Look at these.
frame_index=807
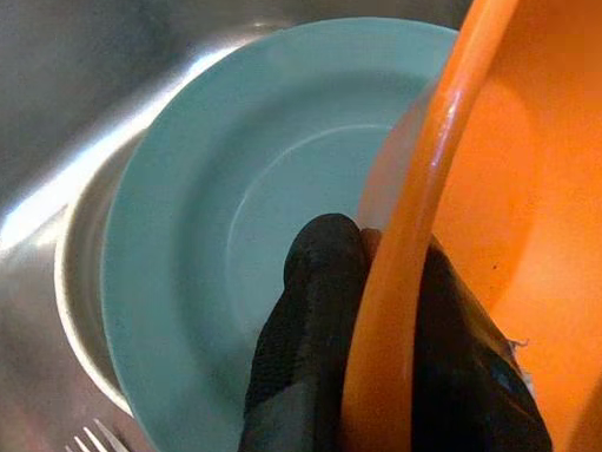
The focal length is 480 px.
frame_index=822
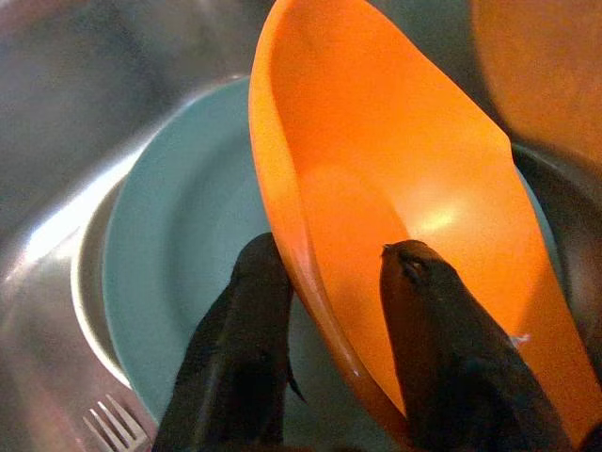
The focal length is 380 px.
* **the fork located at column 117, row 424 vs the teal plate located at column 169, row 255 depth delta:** 0.03 meters
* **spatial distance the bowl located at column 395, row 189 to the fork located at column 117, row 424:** 0.20 meters
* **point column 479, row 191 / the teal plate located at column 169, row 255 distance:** 0.15 meters
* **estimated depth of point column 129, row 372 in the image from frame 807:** 0.17 meters
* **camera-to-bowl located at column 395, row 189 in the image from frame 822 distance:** 0.18 meters
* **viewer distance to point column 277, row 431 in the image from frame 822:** 0.06 meters
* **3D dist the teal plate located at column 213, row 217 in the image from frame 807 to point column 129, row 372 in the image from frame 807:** 0.07 meters
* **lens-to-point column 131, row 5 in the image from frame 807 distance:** 0.30 meters
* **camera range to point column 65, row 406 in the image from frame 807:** 0.24 meters
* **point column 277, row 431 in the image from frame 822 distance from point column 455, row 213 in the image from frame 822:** 0.14 meters
